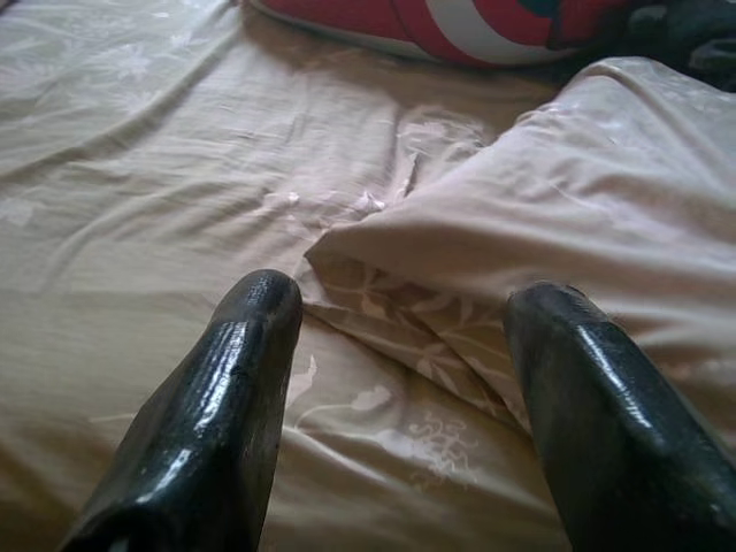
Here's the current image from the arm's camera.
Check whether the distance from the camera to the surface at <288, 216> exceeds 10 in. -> yes
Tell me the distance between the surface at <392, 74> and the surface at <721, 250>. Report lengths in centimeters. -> 52.5
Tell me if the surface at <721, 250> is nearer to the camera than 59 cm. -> yes
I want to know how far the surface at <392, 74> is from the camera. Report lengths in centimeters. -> 70.8
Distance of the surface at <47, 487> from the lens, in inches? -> 11.4
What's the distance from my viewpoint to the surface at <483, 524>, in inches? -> 12.4
